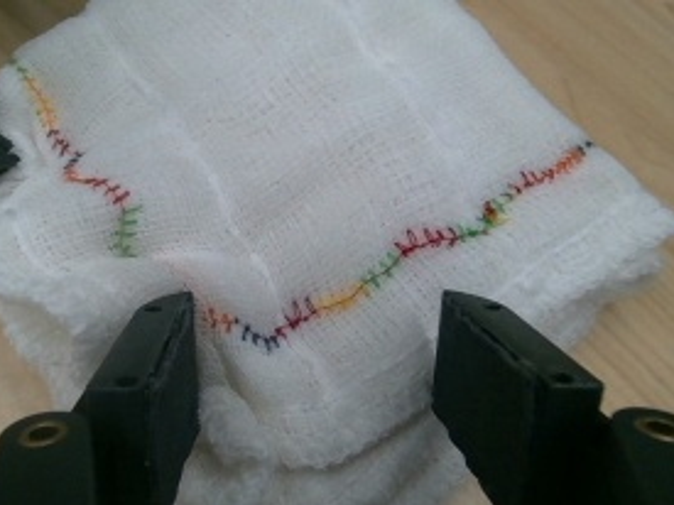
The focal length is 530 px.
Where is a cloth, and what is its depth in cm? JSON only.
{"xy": [300, 158], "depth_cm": 10.4}
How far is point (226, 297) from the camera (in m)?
0.096
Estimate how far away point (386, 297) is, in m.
0.099
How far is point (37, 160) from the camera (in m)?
0.103
